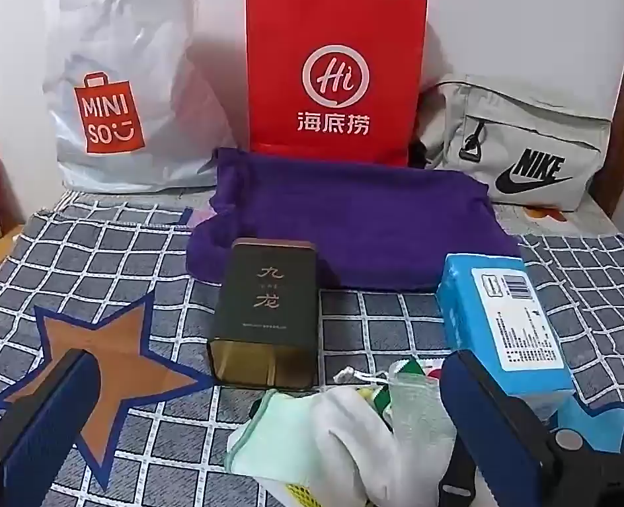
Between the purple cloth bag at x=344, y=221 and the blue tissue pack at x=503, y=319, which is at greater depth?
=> That's the purple cloth bag.
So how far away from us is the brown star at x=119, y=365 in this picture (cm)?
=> Looks like 31.2 centimetres.
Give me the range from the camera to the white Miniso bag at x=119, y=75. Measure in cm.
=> Estimated at 38.4 centimetres.
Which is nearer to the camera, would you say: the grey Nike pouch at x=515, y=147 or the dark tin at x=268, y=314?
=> The dark tin is the nearer one.
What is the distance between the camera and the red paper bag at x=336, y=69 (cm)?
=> About 47.7 centimetres.
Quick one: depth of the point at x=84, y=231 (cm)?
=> Looks like 43.7 centimetres.
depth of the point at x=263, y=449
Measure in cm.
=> Around 22.2 centimetres.
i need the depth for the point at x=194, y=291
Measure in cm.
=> The camera is 38.9 centimetres from the point at x=194, y=291.
